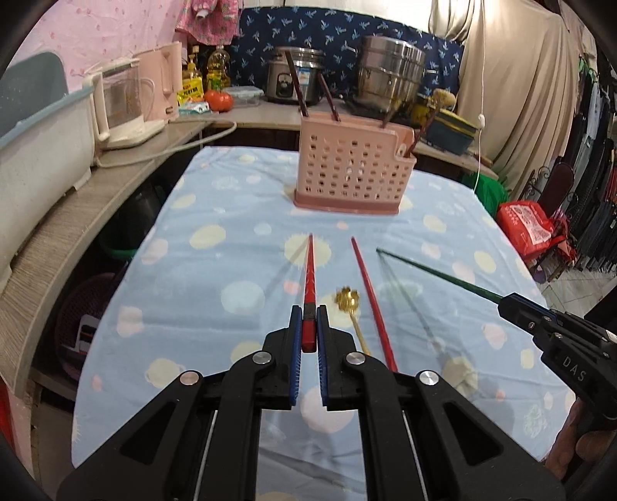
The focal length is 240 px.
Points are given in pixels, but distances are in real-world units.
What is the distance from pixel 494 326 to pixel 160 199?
2.667 feet

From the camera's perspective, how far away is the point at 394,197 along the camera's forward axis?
1.247 ft

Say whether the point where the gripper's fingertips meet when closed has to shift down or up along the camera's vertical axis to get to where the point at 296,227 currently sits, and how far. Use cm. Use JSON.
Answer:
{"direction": "up", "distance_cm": 6.8}

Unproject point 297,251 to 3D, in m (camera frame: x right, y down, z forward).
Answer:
(-0.014, 0.002, 0.311)

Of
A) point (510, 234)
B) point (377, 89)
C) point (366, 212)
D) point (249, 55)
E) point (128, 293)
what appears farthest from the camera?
point (249, 55)

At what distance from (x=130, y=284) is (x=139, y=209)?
358 mm

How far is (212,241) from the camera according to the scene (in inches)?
12.10

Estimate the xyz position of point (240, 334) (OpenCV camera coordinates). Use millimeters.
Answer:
(-68, 84, 220)

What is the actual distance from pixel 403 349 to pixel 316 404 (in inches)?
4.28

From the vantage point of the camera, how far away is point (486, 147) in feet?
3.259

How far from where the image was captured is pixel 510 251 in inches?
14.77

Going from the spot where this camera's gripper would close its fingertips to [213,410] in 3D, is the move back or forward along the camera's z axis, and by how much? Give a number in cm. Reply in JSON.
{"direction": "back", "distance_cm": 7.2}

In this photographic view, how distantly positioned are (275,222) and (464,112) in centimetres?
121.5

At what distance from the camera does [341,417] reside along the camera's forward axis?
170 mm

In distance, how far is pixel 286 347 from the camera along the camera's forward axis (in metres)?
0.083

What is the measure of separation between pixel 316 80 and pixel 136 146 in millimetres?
756

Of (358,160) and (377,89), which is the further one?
(377,89)

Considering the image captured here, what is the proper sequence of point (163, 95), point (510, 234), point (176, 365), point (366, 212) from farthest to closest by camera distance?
point (510, 234)
point (163, 95)
point (366, 212)
point (176, 365)

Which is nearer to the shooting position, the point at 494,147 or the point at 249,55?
the point at 249,55

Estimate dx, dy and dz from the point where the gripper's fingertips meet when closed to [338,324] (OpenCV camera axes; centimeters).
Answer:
(3.1, 4.4, 11.0)

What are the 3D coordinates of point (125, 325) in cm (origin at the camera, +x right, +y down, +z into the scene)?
(-20.7, 8.6, 19.8)

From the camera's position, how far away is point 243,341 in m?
0.214

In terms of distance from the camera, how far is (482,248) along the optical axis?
0.365m

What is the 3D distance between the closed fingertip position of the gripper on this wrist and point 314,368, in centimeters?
10.6

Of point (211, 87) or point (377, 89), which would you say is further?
point (211, 87)

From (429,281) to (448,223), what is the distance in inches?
7.11

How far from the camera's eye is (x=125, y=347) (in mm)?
181
